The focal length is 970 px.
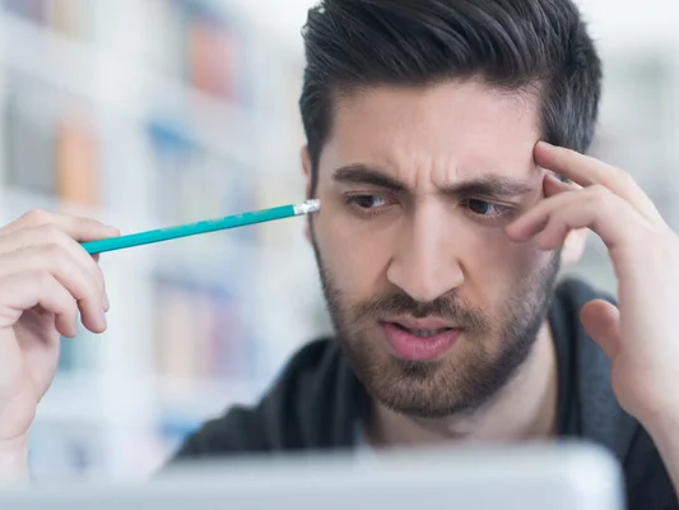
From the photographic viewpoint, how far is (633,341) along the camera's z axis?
1005 mm

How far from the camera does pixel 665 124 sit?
12.3ft

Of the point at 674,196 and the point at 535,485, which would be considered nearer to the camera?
the point at 535,485

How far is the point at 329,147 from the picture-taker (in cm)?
125

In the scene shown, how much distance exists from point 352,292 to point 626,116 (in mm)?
2923

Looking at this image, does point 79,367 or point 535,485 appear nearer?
point 535,485

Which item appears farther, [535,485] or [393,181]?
[393,181]

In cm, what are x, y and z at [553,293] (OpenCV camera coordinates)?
(29, 5, 130)

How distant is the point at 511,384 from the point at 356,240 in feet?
0.97

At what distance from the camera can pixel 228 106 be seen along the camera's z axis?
11.0 ft

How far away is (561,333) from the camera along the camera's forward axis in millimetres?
1355

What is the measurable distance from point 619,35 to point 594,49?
2878 mm

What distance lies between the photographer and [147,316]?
2.82 m

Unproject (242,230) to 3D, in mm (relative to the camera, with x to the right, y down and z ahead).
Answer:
(-345, -89, 3464)

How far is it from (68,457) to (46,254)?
156 centimetres

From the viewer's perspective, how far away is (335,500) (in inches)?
12.9

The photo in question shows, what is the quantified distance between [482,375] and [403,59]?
0.40 meters

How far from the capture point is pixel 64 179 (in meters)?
2.45

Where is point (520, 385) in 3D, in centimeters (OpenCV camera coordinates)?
(24, 18, 130)

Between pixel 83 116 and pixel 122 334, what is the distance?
0.60 meters

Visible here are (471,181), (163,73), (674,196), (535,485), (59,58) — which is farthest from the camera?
(674,196)

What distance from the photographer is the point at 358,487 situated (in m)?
0.33

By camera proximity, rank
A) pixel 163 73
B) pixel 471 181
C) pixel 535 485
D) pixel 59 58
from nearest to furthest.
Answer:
1. pixel 535 485
2. pixel 471 181
3. pixel 59 58
4. pixel 163 73
